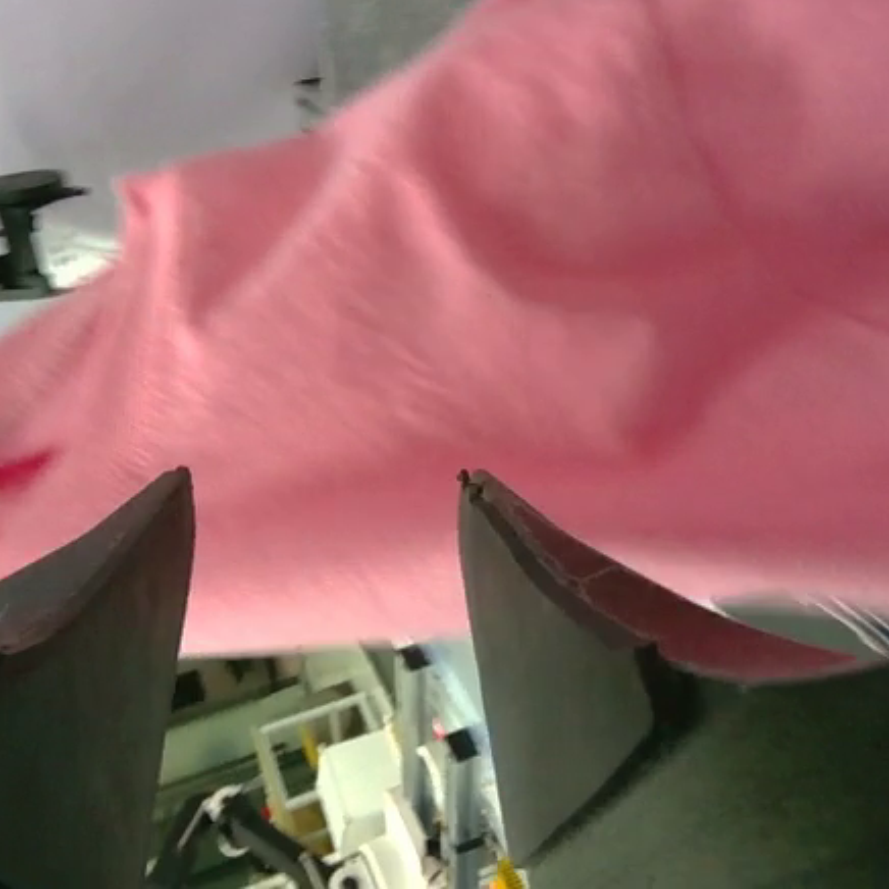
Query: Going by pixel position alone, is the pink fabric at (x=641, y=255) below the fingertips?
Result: no
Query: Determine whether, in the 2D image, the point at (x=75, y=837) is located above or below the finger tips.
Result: below
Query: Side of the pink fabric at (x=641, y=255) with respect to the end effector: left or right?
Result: right
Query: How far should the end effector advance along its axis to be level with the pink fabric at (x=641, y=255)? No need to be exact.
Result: approx. 66 mm
